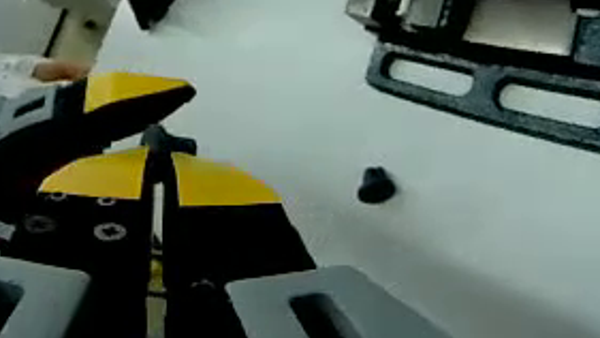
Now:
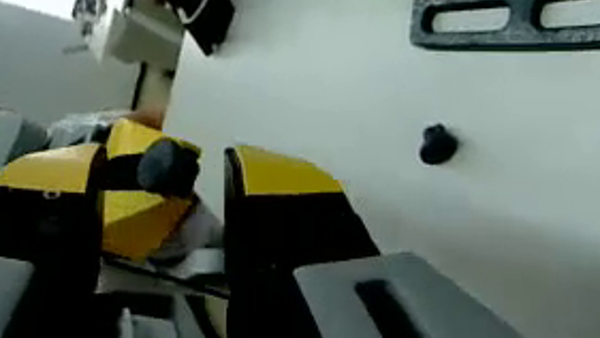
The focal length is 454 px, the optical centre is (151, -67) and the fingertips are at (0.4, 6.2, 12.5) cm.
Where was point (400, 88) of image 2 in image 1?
[344, 120]
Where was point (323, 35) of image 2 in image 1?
[271, 45]
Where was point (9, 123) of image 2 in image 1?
out of view
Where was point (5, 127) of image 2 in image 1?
out of view
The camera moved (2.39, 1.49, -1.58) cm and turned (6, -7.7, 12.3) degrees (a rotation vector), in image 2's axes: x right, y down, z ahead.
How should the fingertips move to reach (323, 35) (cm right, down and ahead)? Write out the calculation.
In image 1: (271, 45)
Lens distortion: too large to triangulate
Depth by eye ≈ 32.0 cm
Right of the camera ≈ 13.0 cm
Down from the camera ≈ 7.7 cm
Offset = (right, down, depth) - fingertips = (13.0, 7.7, 32.0) - (0.4, 6.2, 12.5) = (12.6, 1.5, 19.5) cm
Between the fingers? no
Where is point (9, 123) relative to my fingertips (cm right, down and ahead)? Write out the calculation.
In image 1: out of view, so can't triangulate
Depth by eye ≈ 22.5 cm
Right of the camera ≈ -7.8 cm
Down from the camera ≈ 10.4 cm
Offset = (right, down, depth) - fingertips = (-7.8, 10.4, 22.5) - (0.4, 6.2, 12.5) = (-8.2, 4.2, 10.0) cm
Between the fingers? no
